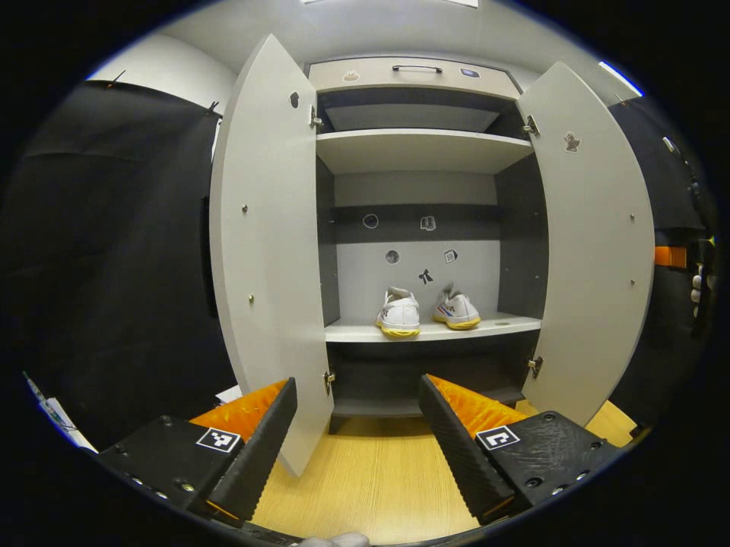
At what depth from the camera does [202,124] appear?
26.33 inches

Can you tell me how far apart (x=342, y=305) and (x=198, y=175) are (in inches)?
32.18

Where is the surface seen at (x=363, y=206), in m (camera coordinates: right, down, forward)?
(-0.003, -0.216, 0.664)

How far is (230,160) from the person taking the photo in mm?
164

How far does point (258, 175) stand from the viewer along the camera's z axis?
21.5 cm

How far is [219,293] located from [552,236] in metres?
0.551

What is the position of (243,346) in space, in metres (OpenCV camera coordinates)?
(-0.110, 0.075, 0.192)

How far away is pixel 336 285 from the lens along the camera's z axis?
0.678 metres

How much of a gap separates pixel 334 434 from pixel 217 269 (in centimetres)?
60.8

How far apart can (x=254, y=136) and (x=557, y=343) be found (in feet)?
2.002

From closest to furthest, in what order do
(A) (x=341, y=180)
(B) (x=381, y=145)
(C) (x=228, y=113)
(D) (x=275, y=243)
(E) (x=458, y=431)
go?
(E) (x=458, y=431), (C) (x=228, y=113), (D) (x=275, y=243), (B) (x=381, y=145), (A) (x=341, y=180)

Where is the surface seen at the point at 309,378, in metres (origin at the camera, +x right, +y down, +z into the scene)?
(-0.092, 0.200, 0.364)

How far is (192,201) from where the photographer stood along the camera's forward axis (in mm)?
725

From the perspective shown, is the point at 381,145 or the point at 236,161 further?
the point at 381,145

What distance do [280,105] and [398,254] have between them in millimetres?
528

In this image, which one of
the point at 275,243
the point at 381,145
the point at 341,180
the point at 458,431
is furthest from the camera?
the point at 341,180

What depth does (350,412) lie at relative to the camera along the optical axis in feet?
1.641

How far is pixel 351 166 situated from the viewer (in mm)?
583

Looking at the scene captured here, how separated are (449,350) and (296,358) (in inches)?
21.82

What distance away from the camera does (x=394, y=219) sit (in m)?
0.664

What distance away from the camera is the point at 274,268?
26.4cm

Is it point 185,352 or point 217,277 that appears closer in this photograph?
point 217,277

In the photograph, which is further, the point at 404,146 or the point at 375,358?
the point at 375,358
